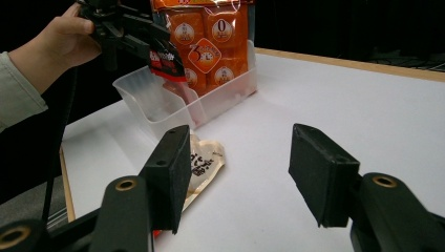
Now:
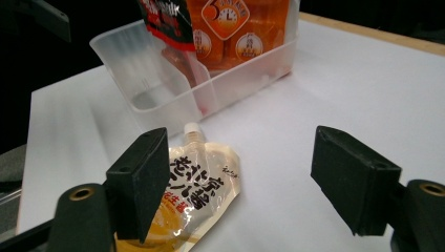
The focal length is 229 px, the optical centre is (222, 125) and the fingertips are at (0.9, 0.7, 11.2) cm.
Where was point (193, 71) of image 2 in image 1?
[187, 95]
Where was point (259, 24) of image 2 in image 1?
[229, 60]
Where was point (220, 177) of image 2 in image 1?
[211, 158]
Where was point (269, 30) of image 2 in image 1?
[236, 64]
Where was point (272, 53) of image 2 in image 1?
[239, 77]
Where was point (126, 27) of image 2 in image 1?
[136, 72]
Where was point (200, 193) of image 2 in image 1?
[199, 168]
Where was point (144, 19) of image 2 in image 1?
[148, 65]
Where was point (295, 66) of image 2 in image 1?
[259, 86]
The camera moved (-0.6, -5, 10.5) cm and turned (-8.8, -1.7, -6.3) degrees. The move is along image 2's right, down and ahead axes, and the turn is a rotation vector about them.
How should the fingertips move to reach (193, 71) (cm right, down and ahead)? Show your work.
Same point in image 1: (187, 95)
Lens distortion: small
Without the rotation = (187, 95) rotated by (8.8, 1.7, 6.3) degrees = (198, 55)
Disparity in y = 55 − 71 = -16 px
Pixels from centre = 55 − 125 = -70 px
Depth = (focal length × move down − pixels from centre × move ahead) / disparity = (229 × (-5) − (-70) × 10.5) / (-16) = (-1145 − (-735)) / (-16) = -410 / (-16) = 25.6 cm
Right of the camera = (x − centre x) × depth / focal length = (193 − 222) × 25.6 / 229 = -3.2 cm
Down from the camera = (y − centre y) × depth / focal length = (71 − 125) × 25.6 / 229 = -6.0 cm
Offset = (right, down, depth) − fingertips = (-3.2, -6.0, 25.6) − (0.9, 0.7, 11.2) = (-4.1, -6.7, 14.4) cm
Between the fingers? no
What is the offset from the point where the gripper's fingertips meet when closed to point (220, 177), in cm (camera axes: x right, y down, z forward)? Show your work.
Same point in image 1: (211, 158)
Lens distortion: small
Without the rotation = (211, 158) rotated by (8.8, 1.7, 6.3) degrees = (216, 122)
Disparity in y = 122 − 177 = -55 px
Pixels from centre = 122 − 125 = -3 px
Depth = (focal length × move down − pixels from centre × move ahead) / disparity = (229 × (-5) − (-3) × 10.5) / (-55) = (-1145 − (-31.5)) / (-55) = -1113.5 / (-55) = 20.2 cm
Right of the camera = (x − centre x) × depth / focal length = (220 − 222) × 20.2 / 229 = -0.2 cm
Down from the camera = (y − centre y) × depth / focal length = (177 − 125) × 20.2 / 229 = 4.6 cm
Offset = (right, down, depth) − fingertips = (-0.2, 4.6, 20.2) − (0.9, 0.7, 11.2) = (-1.1, 3.9, 9.0) cm
Between the fingers? no
